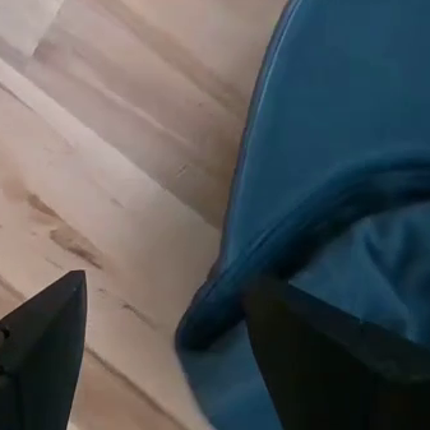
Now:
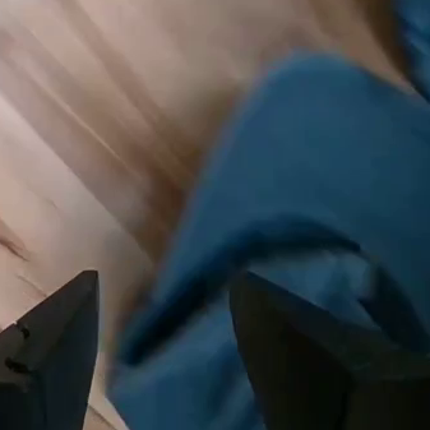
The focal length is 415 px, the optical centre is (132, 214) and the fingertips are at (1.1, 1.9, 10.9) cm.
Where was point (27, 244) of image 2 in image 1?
[102, 251]
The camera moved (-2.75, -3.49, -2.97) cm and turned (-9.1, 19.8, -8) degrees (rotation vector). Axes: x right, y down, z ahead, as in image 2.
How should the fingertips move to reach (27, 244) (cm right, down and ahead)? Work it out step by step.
In image 1: (102, 251)
Lens distortion: small
Corrected for the turn = (102, 251) rotated by (9.1, -19.8, 8) degrees = (-53, 169)
Shift in x = -53 - 27 = -80 px
Pixels from centre = -53 - 132 = -185 px
Depth = (focal length × move right - pixels from centre × move ahead) / shift = (415 × (-2.75) - (-185) × (-2.97)) / (-80) = (-1141.25 - 549.45) / (-80) = -1690.7 / (-80) = 21.1 cm
Right of the camera = (x - centre x) × depth / focal length = (27 - 132) × 21.1 / 415 = -5.3 cm
Down from the camera = (y - centre y) × depth / focal length = (244 - 214) × 21.1 / 415 = 1.5 cm
From the fingertips = (right, down, depth) - fingertips = (-5.3, 1.5, 21.1) - (1.1, 1.9, 10.9) = (-6.4, -0.4, 10.2) cm
Between the fingers? no
